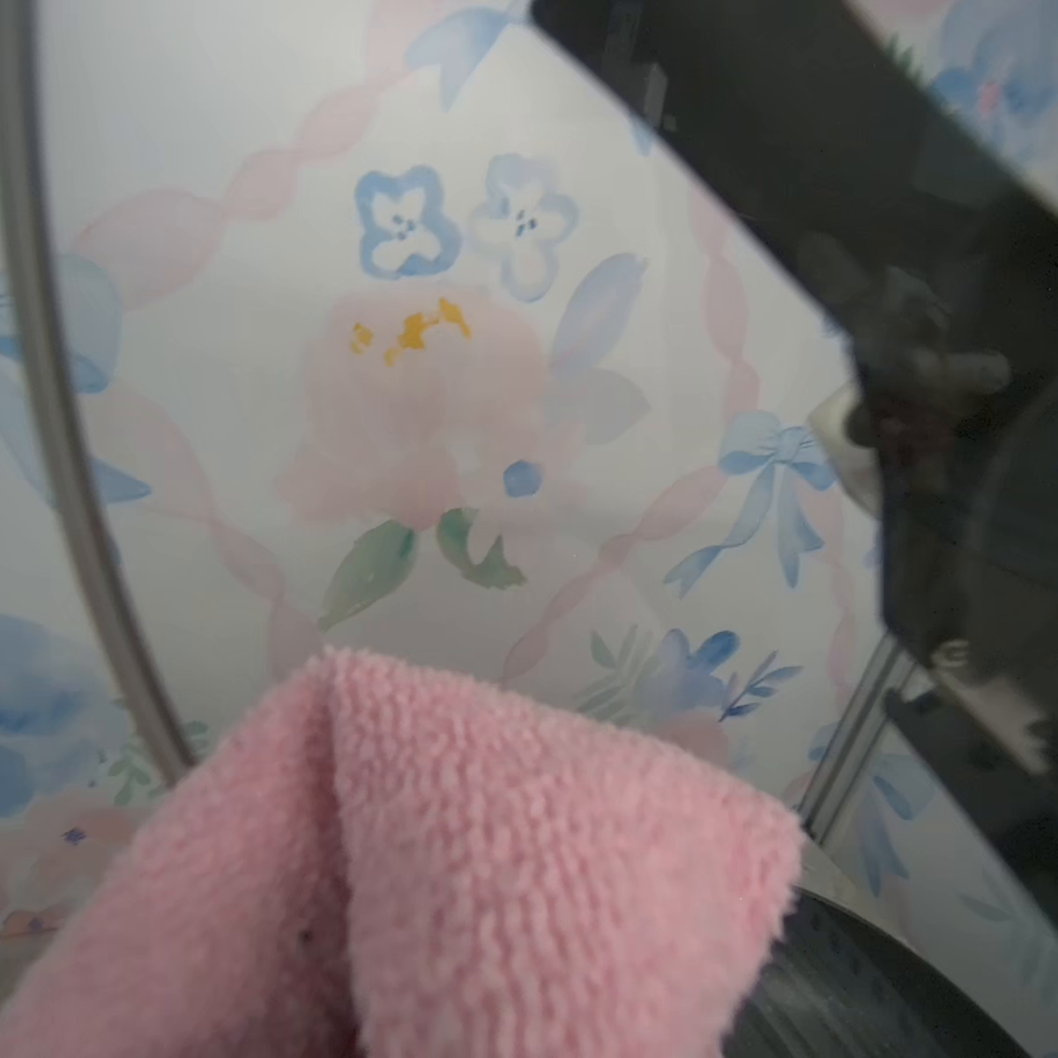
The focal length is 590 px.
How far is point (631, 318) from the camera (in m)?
0.419
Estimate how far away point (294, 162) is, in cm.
31.4
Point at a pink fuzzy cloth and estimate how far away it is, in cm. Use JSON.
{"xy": [441, 868], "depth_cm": 5.6}
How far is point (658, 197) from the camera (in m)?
0.394
